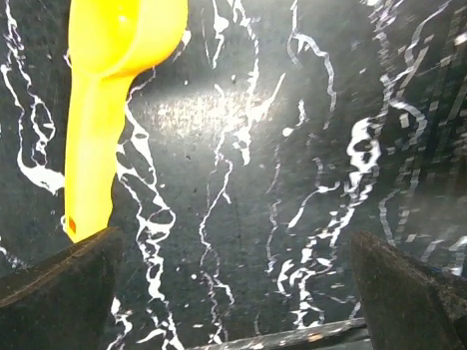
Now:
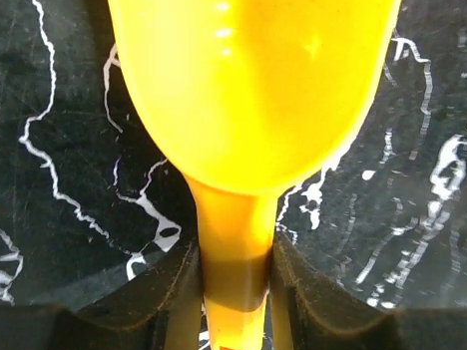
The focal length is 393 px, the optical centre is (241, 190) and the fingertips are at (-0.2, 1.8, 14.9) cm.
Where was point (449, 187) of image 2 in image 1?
[366, 162]
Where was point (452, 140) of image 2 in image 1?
[361, 120]
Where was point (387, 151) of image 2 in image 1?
[301, 117]
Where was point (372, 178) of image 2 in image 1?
[291, 136]
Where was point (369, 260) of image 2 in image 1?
[299, 209]
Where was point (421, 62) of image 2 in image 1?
[320, 56]
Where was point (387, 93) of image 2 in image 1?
[296, 72]
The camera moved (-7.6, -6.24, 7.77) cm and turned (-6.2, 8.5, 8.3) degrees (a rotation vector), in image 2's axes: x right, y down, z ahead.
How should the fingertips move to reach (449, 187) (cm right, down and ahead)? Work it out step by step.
Match in image 1: (366, 162)
Lens distortion: small
With the camera's turn undone = (366, 162) rotated by (6.2, -8.5, -8.3) degrees = (298, 107)
Shift in x = 298 − 449 = -151 px
Pixels from centre = 298 − 241 = 57 px
Depth = (focal length × move right − pixels from centre × move ahead) / shift = (393 × (-7.6) − 57 × 7.77) / (-151) = (-2986.8 − 442.89) / (-151) = -3429.69 / (-151) = 22.7 cm
Right of the camera ≈ 12.2 cm
Down from the camera ≈ -0.2 cm
From the fingertips = (right, down, depth) − fingertips = (12.2, -0.2, 22.7) − (-0.2, 1.8, 14.9) = (12.4, -2.0, 7.8) cm
Is that point where the fingertips would close? no
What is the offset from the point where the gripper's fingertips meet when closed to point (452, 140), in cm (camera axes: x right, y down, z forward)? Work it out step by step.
Match in image 1: (361, 120)
Lens distortion: small
With the camera's turn undone = (361, 120) rotated by (6.2, -8.5, -8.3) degrees = (288, 66)
Shift in x = 288 − 452 = -164 px
Pixels from centre = 288 − 241 = 47 px
Depth = (focal length × move right − pixels from centre × move ahead) / shift = (393 × (-7.6) − 47 × 7.77) / (-164) = (-2986.8 − 365.19) / (-164) = -3351.99 / (-164) = 20.4 cm
Right of the camera ≈ 11.1 cm
Down from the camera ≈ -2.7 cm
From the fingertips = (right, down, depth) − fingertips = (11.1, -2.7, 20.4) − (-0.2, 1.8, 14.9) = (11.3, -4.5, 5.5) cm
Is that point where the fingertips would close? no
